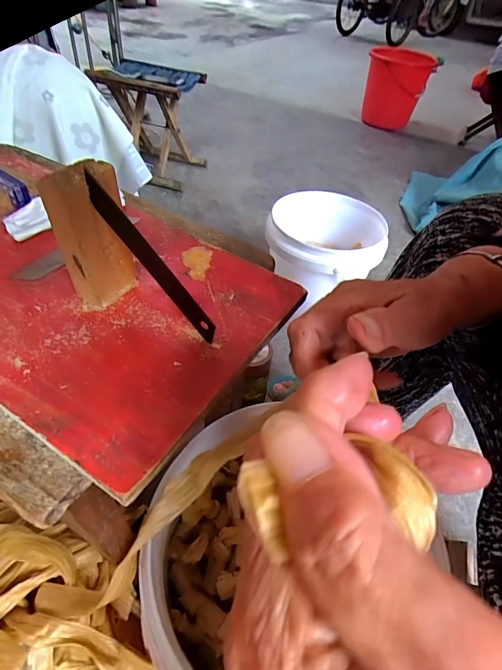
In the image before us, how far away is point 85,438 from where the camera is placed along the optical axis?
16.3 centimetres

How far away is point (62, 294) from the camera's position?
220 millimetres

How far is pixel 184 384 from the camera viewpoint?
0.609 ft

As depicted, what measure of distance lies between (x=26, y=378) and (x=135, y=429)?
64mm

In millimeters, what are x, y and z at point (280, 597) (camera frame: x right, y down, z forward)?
(6, 53, 73)

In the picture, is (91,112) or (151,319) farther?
(91,112)

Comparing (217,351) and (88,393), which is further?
(217,351)

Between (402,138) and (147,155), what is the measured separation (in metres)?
1.389

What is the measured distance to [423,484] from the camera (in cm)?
9.0

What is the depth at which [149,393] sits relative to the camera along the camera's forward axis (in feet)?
0.593

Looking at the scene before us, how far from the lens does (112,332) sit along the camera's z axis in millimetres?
205

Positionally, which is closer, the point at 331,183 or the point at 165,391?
the point at 165,391

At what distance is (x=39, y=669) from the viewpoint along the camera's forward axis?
1.061ft

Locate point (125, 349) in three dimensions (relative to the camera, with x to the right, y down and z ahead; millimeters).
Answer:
(-69, 8, 199)

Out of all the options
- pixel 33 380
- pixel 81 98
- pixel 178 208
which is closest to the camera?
pixel 33 380

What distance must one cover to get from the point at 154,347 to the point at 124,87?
1.152 m

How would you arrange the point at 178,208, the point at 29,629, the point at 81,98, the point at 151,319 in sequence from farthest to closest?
the point at 178,208 → the point at 81,98 → the point at 29,629 → the point at 151,319

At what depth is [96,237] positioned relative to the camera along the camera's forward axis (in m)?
0.191

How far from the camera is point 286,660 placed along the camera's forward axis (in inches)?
2.65

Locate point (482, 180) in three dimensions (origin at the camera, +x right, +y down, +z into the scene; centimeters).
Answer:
(75.4, -50.3, 117.9)

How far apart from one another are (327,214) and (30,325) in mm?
738

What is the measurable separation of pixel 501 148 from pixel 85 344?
147.3 cm

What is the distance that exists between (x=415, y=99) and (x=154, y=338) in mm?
2234
